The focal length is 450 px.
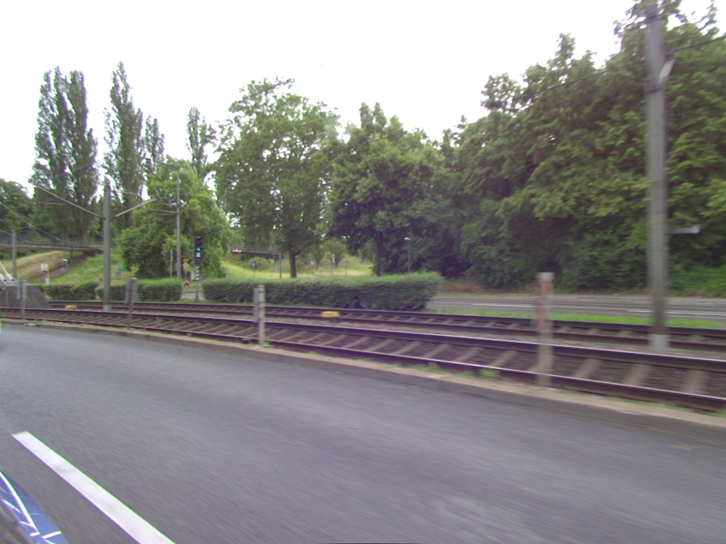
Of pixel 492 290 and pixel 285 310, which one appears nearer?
pixel 285 310

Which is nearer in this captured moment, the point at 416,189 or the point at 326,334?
the point at 326,334

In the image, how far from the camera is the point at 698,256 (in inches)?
869

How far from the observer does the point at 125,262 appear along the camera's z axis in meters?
54.1

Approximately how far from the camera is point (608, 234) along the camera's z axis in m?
21.3

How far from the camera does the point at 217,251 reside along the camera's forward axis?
6079 cm

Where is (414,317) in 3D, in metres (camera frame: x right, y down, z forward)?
(1.62, 1.37, 13.95)

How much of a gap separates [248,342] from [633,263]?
1847cm

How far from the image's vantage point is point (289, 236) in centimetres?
3584

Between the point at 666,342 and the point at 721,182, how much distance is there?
14.5m

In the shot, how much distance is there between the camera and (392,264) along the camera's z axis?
47.7 m

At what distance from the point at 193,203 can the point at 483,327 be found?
158 ft

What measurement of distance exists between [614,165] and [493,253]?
299 inches

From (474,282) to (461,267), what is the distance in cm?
597

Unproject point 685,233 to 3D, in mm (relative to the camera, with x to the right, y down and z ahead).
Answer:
(14758, -1692, 20304)

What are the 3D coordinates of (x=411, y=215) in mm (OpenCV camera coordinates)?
(2921, -3306, 27209)

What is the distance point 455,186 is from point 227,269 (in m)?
46.5

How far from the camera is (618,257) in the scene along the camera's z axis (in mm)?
20607

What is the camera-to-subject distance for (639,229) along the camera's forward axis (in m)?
19.9

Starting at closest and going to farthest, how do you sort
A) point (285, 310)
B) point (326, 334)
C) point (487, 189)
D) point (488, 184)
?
point (326, 334) < point (285, 310) < point (488, 184) < point (487, 189)

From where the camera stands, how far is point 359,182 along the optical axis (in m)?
27.3

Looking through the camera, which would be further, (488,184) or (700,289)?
(488,184)

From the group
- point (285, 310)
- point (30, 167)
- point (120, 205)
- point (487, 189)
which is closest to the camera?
point (285, 310)
